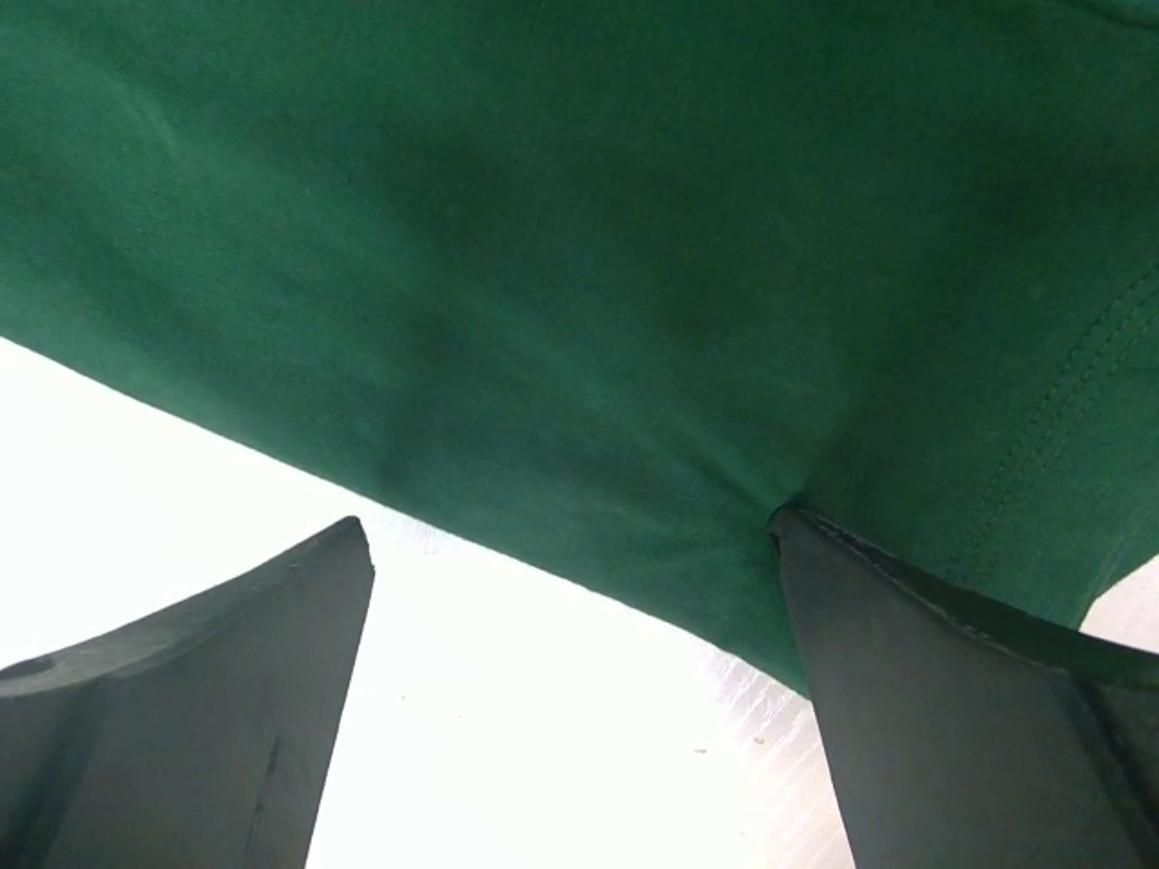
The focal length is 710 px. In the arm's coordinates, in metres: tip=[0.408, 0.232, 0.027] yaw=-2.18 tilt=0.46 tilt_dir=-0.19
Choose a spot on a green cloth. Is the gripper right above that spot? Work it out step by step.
Green cloth: pixel (593, 281)
Spot straight below the gripper: (588, 494)
Offset right in the image ≈ 0.001 m
Offset up in the image ≈ 0.048 m
Image right, in the arm's axes = (cos(yaw), sin(yaw)) = (cos(-2.18), sin(-2.18)) = (-0.572, -0.820)
Image up, in the arm's axes = (-sin(yaw), cos(yaw)) = (0.820, -0.572)
Move = offset right × image right + offset up × image up = 0.001 × (-0.572, -0.820) + 0.048 × (0.820, -0.572) = (0.039, -0.028) m
Target = tip + move = (0.408, 0.232) + (0.039, -0.028) = (0.447, 0.204) m
Distance to move = √(0.039² + (-0.028)²) = 0.048 m
Lined up (within 0.02 m)? 0.048 ≥ 0.02, so no
